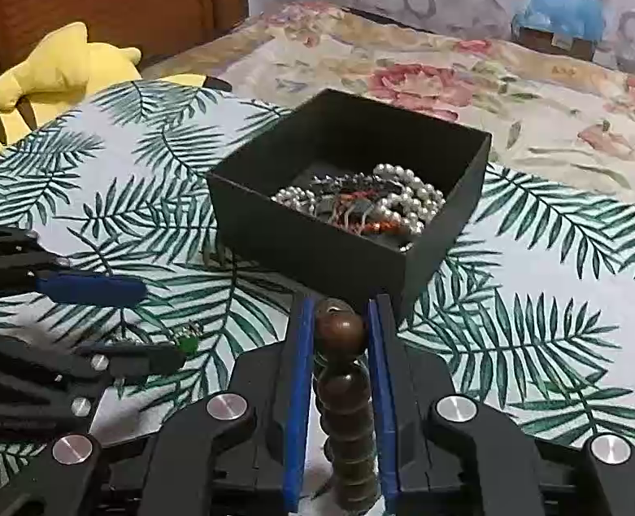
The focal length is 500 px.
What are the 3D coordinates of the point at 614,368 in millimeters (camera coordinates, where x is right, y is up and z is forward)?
(158, -65, 233)

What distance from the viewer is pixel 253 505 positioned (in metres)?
0.073

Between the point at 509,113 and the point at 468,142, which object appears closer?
the point at 468,142

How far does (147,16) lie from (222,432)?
1.350 metres

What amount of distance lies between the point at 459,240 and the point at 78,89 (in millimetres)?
670

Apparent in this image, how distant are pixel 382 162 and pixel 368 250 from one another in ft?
0.434

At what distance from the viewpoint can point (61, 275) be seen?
22.7 cm

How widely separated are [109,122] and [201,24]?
3.572 feet

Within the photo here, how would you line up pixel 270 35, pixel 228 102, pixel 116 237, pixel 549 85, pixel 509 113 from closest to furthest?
pixel 116 237 → pixel 228 102 → pixel 509 113 → pixel 549 85 → pixel 270 35

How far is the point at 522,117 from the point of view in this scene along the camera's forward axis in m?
1.016

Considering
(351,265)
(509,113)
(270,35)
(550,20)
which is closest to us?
(351,265)

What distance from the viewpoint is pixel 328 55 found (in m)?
1.287

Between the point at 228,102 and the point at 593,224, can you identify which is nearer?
the point at 593,224

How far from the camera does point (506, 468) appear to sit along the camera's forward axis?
0.220ft

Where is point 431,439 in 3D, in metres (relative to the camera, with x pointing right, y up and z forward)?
(0.019, -0.031, 0.079)

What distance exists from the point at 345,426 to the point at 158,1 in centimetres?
136.0

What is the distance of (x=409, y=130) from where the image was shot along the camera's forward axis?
1.075 feet

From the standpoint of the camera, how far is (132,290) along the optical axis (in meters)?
0.252

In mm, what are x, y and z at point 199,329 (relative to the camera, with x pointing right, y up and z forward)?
(-64, -40, 267)

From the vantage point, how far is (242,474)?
74 mm

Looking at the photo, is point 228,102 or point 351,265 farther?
point 228,102

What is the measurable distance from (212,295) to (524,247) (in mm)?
196

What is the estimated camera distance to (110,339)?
0.266 meters
